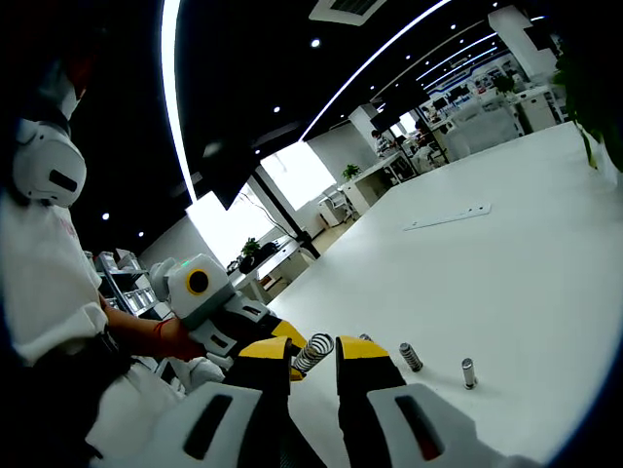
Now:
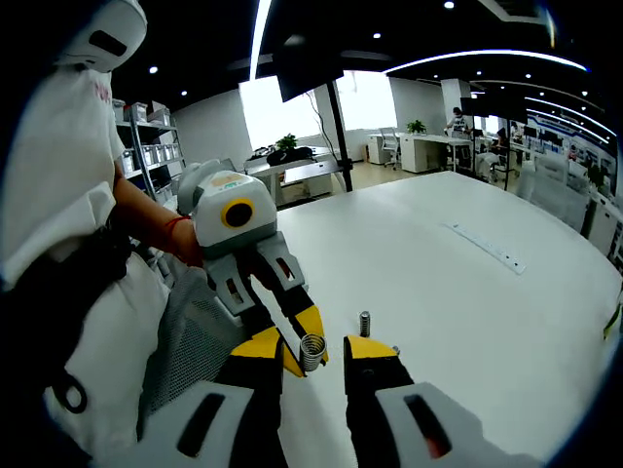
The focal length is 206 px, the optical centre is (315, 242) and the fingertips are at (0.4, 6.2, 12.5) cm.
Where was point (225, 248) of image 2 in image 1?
[200, 314]
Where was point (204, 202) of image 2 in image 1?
[171, 281]
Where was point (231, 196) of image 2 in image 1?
[187, 269]
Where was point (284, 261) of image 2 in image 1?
[249, 306]
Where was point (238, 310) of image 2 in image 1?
[226, 351]
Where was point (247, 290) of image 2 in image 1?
[228, 336]
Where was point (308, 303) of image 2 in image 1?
[278, 321]
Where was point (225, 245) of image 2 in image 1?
[199, 311]
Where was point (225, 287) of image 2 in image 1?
[211, 342]
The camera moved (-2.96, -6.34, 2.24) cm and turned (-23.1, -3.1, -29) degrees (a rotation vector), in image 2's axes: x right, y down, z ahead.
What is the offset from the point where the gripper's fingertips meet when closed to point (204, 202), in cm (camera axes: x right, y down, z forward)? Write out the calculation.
Match in image 1: (171, 281)
Lens distortion: noticeable, but triangulation still works here
With the camera's turn undone = (171, 281) rotated by (23.1, 3.1, 29) degrees = (197, 124)
Disparity in y = 124 - 202 = -78 px
Pixels from centre = 124 - 242 = -118 px
Depth = (focal length * move down - pixels from centre * move ahead) / disparity = (206 * (-6.34) - (-118) * 2.24) / (-78) = (-1306.04 - (-264.32)) / (-78) = -1041.72 / (-78) = 13.4 cm
Right of the camera ≈ -8.1 cm
Down from the camera ≈ -2.9 cm
From the fingertips = (right, down, depth) - fingertips = (-8.1, -2.9, 13.4) - (0.4, 6.2, 12.5) = (-8.5, -9.1, 0.9) cm
Would the fingertips close on that exact spot? no
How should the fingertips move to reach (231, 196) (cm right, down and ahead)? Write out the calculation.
Match in image 1: (187, 269)
Lens distortion: noticeable, but triangulation still works here
With the camera's turn undone = (187, 269) rotated by (23.1, 3.1, 29) degrees = (215, 120)
Disparity in y = 120 - 196 = -76 px
Pixels from centre = 120 - 242 = -122 px
Depth = (focal length * move down - pixels from centre * move ahead) / disparity = (206 * (-6.34) - (-122) * 2.24) / (-76) = (-1306.04 - (-273.28)) / (-76) = -1032.76 / (-76) = 13.6 cm
Right of the camera ≈ -6.1 cm
Down from the camera ≈ -3.3 cm
From the fingertips = (right, down, depth) - fingertips = (-6.1, -3.3, 13.6) - (0.4, 6.2, 12.5) = (-6.5, -9.5, 1.1) cm
Would the fingertips close on that exact spot? no
